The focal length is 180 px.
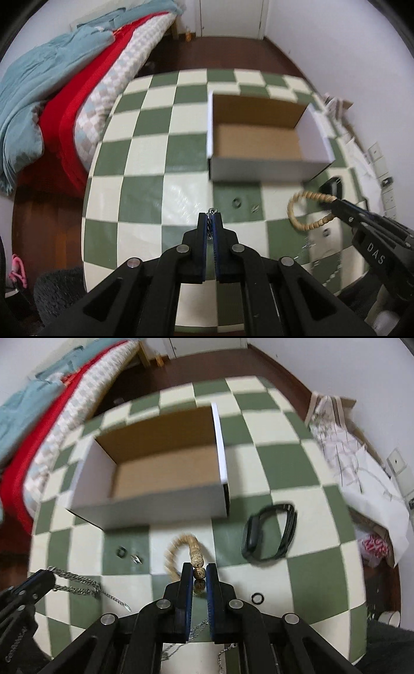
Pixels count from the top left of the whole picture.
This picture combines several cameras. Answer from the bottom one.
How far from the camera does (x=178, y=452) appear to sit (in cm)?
26.1

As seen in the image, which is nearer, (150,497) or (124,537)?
(150,497)

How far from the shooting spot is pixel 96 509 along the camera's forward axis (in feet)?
0.56

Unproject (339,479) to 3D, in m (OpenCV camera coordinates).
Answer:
(0.458, -0.102, 0.498)

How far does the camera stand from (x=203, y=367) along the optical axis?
1.35 m

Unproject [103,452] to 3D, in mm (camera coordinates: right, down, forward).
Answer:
(-159, -87, 239)

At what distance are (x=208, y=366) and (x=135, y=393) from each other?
2.365 feet

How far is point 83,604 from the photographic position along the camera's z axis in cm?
18.2

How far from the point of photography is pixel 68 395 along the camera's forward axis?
509 millimetres

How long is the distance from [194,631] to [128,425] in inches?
10.47

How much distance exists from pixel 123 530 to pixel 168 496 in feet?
0.35

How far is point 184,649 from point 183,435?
27.0 cm

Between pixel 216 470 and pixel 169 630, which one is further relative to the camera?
pixel 216 470

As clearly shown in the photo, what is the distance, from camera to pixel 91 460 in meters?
0.21

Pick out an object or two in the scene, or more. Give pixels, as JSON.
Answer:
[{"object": "black ring", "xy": [258, 598]}, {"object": "silver chain", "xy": [83, 586]}, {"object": "wooden bead bracelet", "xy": [184, 550]}, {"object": "black fitness band", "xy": [270, 534]}]

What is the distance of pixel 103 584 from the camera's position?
192mm

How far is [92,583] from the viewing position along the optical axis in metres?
0.18

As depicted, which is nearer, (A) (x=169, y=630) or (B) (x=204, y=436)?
(A) (x=169, y=630)
